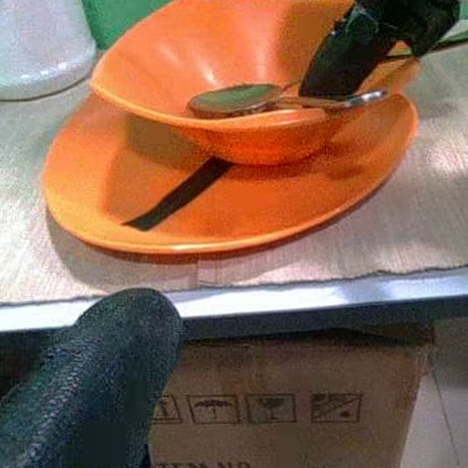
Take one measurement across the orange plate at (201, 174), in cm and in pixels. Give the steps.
Real size ≈ 19.1 cm
Edges: (43, 175), (389, 174)
Size in the image = sqrt((389 - 43)^2 + (175 - 174)^2) = 346 px
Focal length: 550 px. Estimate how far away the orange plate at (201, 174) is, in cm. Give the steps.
Distance from the camera = focal length * real size / size in the image = 550 * 19.1 / 346 = 30.4 cm
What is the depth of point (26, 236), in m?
0.290
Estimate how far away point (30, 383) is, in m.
0.066
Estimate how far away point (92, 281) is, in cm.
26.5
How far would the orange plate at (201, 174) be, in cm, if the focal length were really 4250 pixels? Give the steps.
Distance from the camera = focal length * real size / size in the image = 4250 * 19.1 / 346 = 234.6 cm
